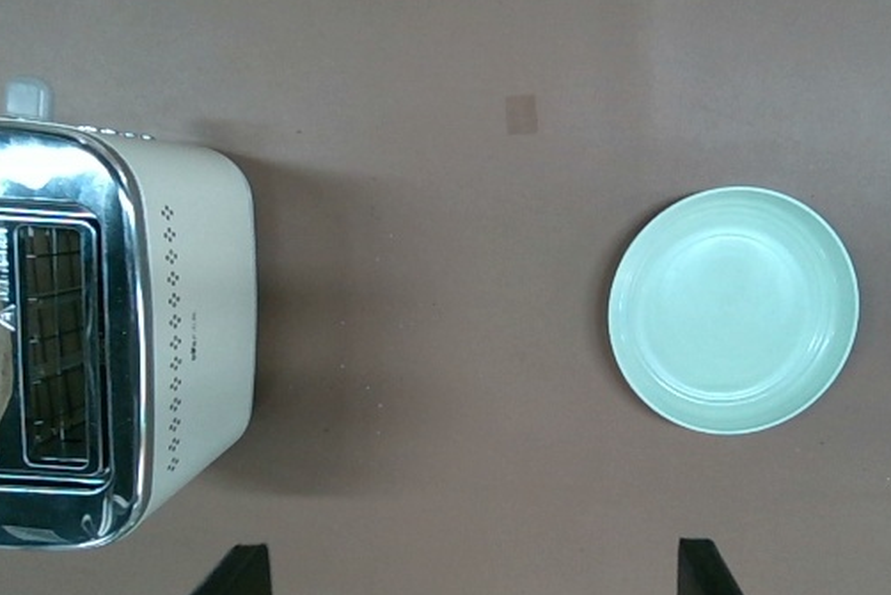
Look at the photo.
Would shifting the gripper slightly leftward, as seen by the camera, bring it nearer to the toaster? Yes.
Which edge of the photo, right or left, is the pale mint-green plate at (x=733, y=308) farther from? Left.
